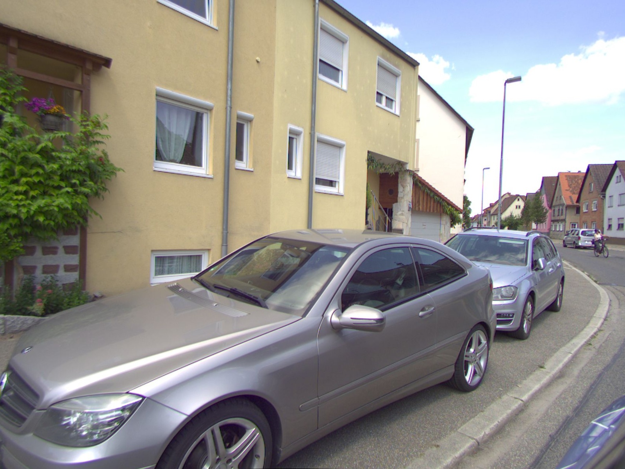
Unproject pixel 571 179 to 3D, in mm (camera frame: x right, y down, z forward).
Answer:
(45186, -9289, 70323)

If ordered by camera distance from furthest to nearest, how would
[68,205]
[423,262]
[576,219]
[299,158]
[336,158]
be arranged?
[576,219] → [336,158] → [299,158] → [68,205] → [423,262]

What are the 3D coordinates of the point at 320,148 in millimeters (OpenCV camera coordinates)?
(181, -2108, 9894)

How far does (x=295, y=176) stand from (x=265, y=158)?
1001mm

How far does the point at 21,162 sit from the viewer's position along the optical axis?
4674 mm

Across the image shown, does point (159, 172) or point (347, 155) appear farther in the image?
point (347, 155)

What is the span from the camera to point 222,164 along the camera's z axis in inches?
294

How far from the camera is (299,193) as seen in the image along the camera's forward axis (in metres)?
9.22

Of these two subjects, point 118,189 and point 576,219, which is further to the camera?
point 576,219

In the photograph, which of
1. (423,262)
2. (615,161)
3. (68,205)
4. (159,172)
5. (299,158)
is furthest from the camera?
(615,161)

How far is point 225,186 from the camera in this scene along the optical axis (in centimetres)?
742

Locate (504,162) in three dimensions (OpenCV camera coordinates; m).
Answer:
(8.93, -3.27, 18.59)

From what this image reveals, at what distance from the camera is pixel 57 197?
4.65 m

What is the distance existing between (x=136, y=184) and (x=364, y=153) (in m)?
6.85

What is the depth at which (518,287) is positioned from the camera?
5.36 meters

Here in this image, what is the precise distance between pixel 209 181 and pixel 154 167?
1.10 meters

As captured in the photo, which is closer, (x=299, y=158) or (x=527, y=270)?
(x=527, y=270)

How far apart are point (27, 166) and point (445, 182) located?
2167 cm

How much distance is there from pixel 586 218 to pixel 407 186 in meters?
58.0

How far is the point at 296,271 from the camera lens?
3932 mm

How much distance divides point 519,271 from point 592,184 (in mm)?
63303

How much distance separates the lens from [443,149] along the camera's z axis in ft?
75.4

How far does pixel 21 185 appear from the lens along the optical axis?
14.8 ft
